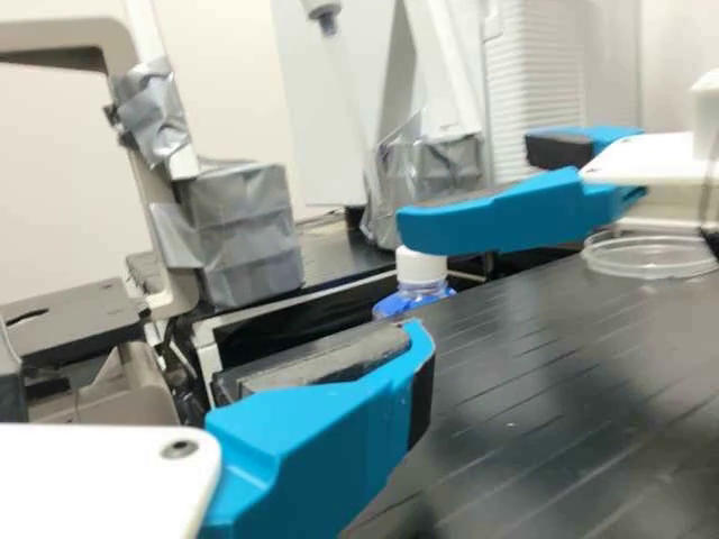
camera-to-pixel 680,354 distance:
23.2 cm
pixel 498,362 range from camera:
24.9 cm
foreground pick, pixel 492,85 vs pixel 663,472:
pixel 663,472
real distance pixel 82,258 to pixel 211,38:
50.0 cm
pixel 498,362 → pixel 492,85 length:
33.4 cm
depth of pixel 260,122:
104.5 cm
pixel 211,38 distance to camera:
98.8 cm
